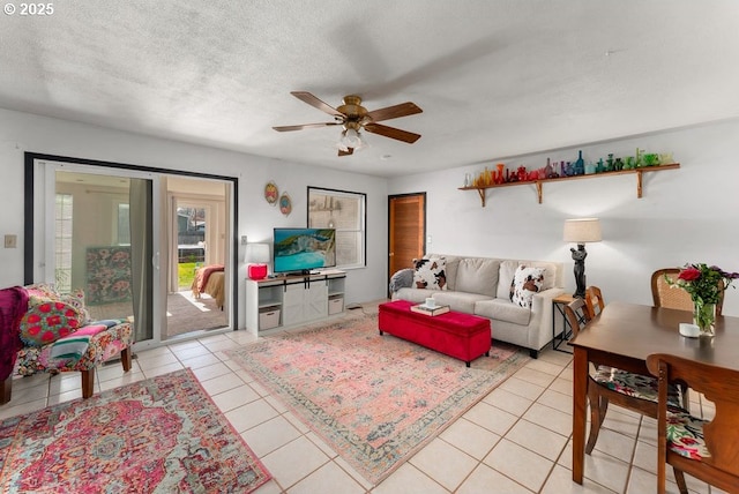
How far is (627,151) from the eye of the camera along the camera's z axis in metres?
3.62

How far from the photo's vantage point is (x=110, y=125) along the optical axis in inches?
124

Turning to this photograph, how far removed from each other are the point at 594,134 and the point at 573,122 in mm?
586

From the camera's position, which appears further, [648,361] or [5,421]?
[5,421]

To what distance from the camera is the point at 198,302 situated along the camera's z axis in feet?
19.3

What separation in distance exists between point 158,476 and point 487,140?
13.4ft

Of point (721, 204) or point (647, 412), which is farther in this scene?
point (721, 204)

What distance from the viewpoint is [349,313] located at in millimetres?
5133

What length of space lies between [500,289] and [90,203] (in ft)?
16.3

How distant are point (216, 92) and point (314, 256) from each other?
280 centimetres

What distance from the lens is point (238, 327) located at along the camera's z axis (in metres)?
4.27

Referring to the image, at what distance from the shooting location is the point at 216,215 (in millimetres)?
7164

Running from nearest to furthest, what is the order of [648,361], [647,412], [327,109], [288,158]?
[648,361], [647,412], [327,109], [288,158]

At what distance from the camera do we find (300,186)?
491cm

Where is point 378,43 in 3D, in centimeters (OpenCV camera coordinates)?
(5, -117, 178)

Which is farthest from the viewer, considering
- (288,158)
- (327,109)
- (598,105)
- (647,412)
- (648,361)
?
(288,158)

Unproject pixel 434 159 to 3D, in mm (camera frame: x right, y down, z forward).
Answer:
(975, -1303, 4629)

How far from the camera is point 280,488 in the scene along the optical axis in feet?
5.41

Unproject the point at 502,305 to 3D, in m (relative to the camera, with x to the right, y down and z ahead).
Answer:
(1.55, 0.68, 3.61)

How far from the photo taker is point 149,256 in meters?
3.64

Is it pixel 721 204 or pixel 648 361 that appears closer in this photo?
pixel 648 361

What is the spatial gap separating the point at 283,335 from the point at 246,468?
2.32m

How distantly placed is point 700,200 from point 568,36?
9.26ft
